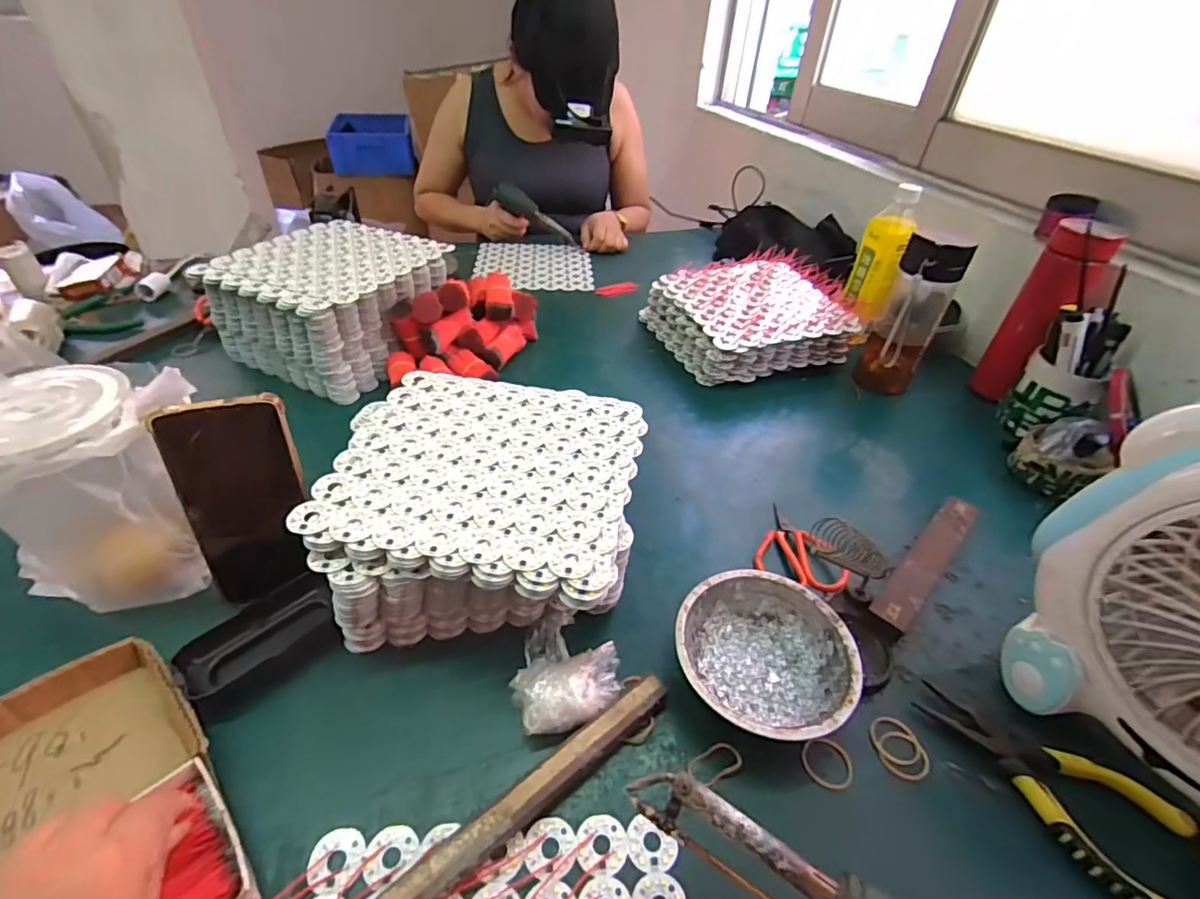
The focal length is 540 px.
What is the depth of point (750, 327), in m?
0.754
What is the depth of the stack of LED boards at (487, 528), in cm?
46.5
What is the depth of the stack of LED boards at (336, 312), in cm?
73.0
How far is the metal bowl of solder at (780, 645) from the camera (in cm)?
40.5
